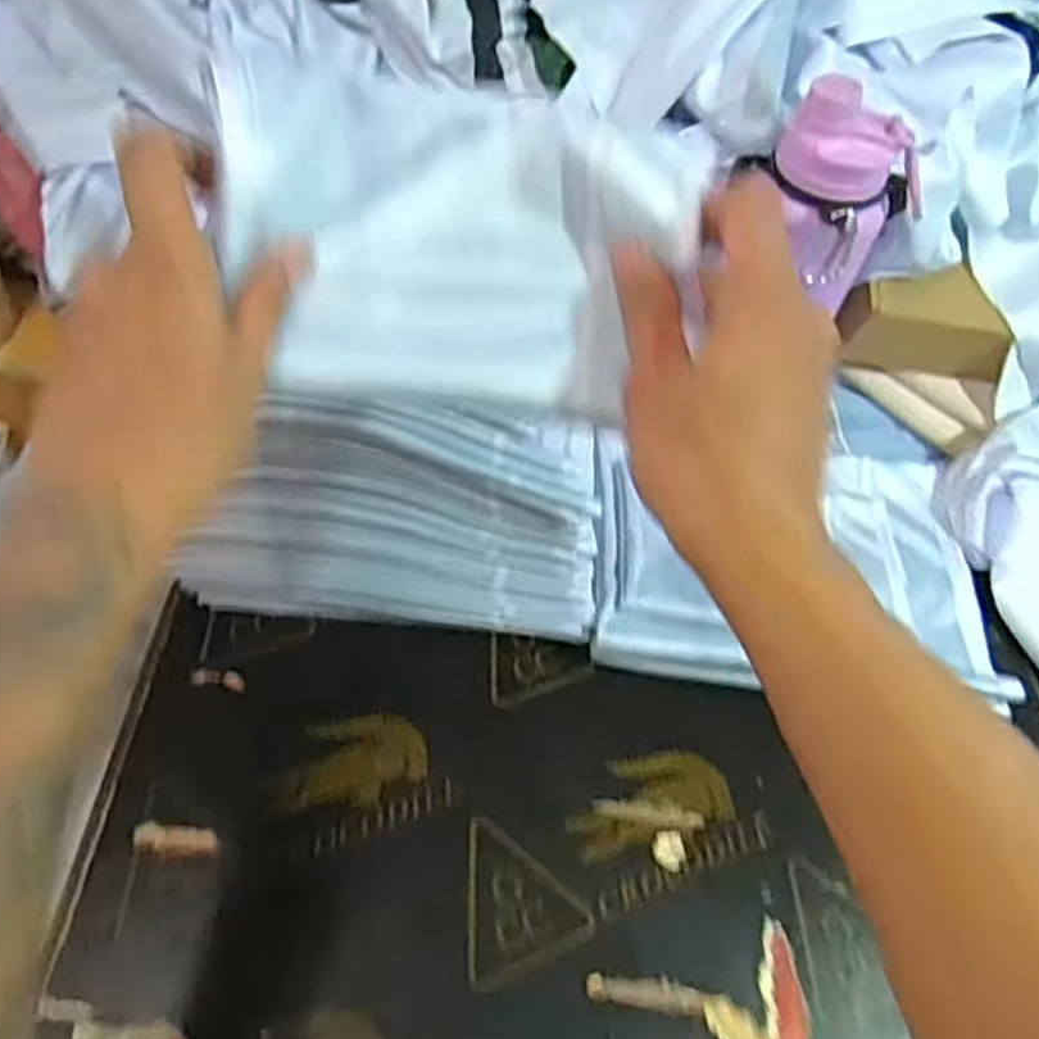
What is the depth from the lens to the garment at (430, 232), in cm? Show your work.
Edge pixels: (218, 176), (695, 266)
Real size across the view ~ 18.3 cm
Apparent size = sqrt((695 - 218)**2 + (266 - 176)**2) = 485 px
Focal length ~ 910 px
Depth = focal length * real size / apparent size = 910 * 18.3 / 485 = 34.3 cm
